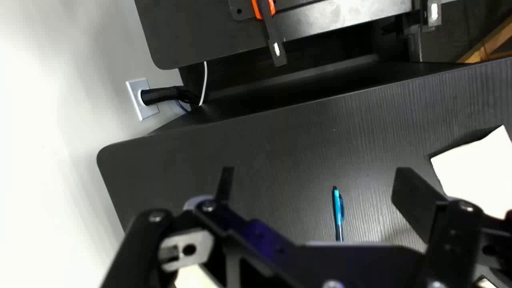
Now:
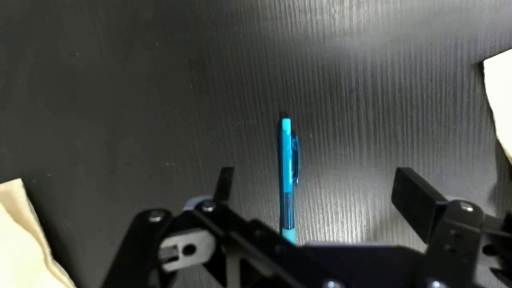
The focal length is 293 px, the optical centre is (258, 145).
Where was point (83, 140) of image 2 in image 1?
[234, 204]
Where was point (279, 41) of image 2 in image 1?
[326, 156]
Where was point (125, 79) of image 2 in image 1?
[255, 176]
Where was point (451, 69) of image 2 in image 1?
[410, 162]
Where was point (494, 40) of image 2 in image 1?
[429, 148]
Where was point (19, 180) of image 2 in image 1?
hidden
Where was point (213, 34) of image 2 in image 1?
[295, 155]
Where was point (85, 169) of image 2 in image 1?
hidden
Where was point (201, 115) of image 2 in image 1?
[290, 189]
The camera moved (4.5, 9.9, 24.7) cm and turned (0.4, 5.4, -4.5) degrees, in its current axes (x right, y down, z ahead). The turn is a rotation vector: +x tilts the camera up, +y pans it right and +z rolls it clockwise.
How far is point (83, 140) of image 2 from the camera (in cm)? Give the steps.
In image 1: (234, 204)
Lens distortion: small
Without the rotation = (234, 204) rotated by (-0.4, -5.4, 4.5) degrees = (201, 204)
Parallax in x = 201 − 83 = 118 px
Pixels from centre = 201 − 258 = -57 px
Depth = (focal length × move right − pixels from centre × move ahead) ÷ parallax = (293 × 4.5 − (-57) × 24.7) ÷ 118 = (1318.5 − (-1407.9)) ÷ 118 = 2726.4 ÷ 118 = 23.1 cm
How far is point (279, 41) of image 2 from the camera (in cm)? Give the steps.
In image 1: (326, 156)
Lens distortion: small
Without the rotation = (326, 156) rotated by (-0.4, -5.4, 4.5) degrees = (296, 162)
Parallax in y = 162 − 41 = 121 px
Pixels from centre = 162 − 145 = 17 px
Depth = (focal length × move down − pixels from centre × move ahead) ÷ parallax = (293 × 9.9 − 17 × 24.7) ÷ 121 = (2900.7 − 419.9) ÷ 121 = 2480.8 ÷ 121 = 20.5 cm
